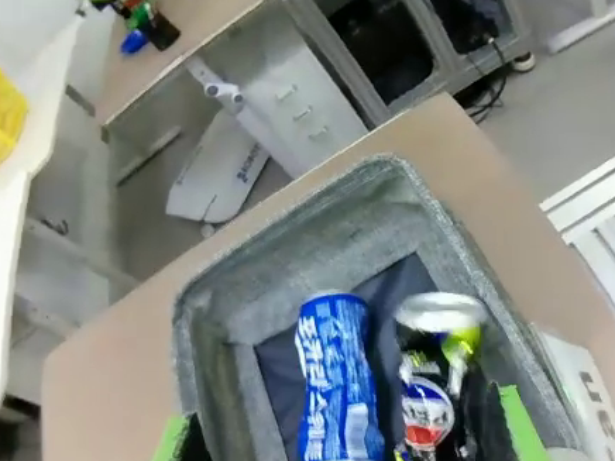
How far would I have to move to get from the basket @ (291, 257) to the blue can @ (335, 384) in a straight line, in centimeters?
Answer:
around 12.5 cm
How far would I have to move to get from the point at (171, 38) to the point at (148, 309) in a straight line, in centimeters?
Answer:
around 105.8 cm
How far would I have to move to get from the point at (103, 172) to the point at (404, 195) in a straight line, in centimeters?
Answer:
around 234.0 cm
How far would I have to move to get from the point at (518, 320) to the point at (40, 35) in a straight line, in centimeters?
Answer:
around 275.4 cm
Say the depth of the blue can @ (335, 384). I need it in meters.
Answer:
around 0.333 m
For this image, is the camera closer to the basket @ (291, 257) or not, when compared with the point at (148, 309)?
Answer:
yes
